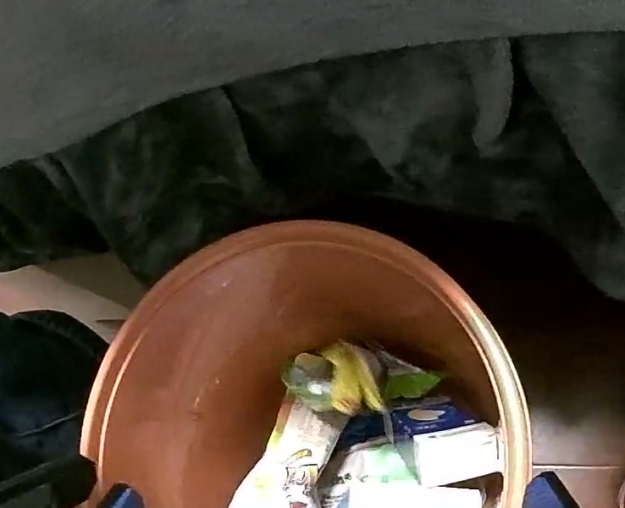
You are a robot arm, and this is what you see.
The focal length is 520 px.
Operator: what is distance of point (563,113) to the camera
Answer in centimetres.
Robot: Approx. 15.5cm.
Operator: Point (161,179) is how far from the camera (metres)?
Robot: Approx. 0.258m.
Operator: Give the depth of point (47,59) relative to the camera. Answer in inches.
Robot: Approx. 6.6in.
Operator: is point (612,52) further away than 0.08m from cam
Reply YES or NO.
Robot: YES.
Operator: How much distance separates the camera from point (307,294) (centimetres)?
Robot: Approx. 30.3cm.
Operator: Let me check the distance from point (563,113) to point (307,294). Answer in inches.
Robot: Approx. 7.3in.
